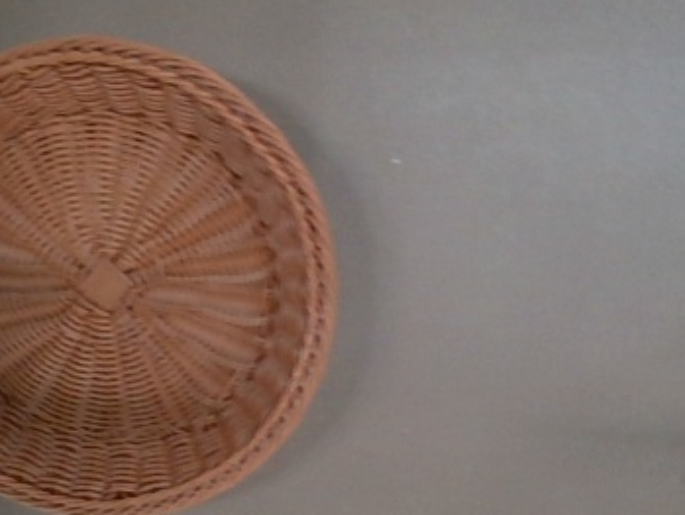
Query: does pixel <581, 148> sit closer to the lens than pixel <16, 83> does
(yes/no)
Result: no
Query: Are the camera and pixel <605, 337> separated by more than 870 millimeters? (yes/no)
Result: no
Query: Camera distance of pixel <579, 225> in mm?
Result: The depth is 513 millimeters.
